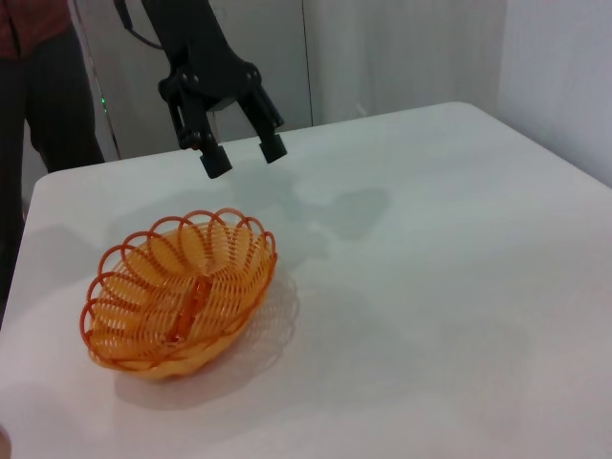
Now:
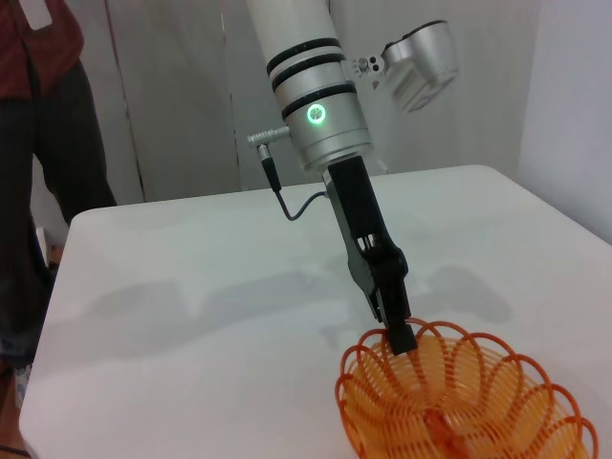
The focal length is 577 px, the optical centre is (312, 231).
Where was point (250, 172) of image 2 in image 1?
[225, 129]
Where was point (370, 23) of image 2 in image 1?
out of view
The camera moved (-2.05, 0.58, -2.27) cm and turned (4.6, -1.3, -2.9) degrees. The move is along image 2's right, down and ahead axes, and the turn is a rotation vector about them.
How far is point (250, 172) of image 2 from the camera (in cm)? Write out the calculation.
Match in image 1: (225, 129)
Lens distortion: small
With the camera's turn undone = (225, 129) rotated by (-4.6, 1.3, 2.9) degrees = (243, 173)
Shift in x = 243 - 250 = -7 px, too small to triangulate
Estimated depth ≈ 205.1 cm
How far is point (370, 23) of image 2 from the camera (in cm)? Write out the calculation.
Match in image 1: out of view, so can't triangulate
Estimated depth ≈ 159.7 cm
